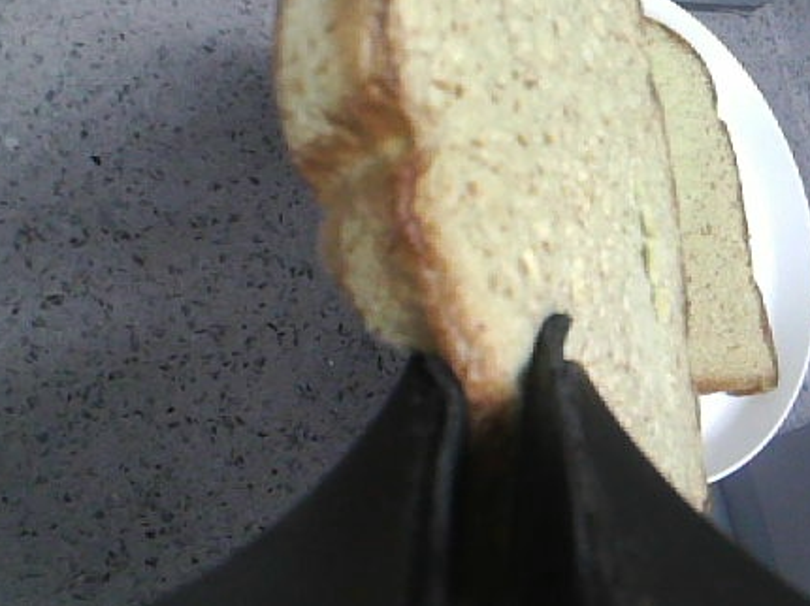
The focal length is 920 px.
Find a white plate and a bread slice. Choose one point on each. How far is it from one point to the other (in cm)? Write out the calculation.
White plate: pixel (739, 426), depth ≈ 33.2 cm
Bread slice: pixel (731, 345), depth ≈ 32.7 cm
Difference in the image plane ≈ 3.0 cm
Depth difference = 33.2 - 32.7 = 0.5 cm
Straight-line distance = √(difference in the image plane² + depth difference²) = √(3.0² + 0.5²) = 3.0 cm
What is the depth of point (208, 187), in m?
0.256
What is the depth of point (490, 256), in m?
0.113
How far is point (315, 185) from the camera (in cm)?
11.5
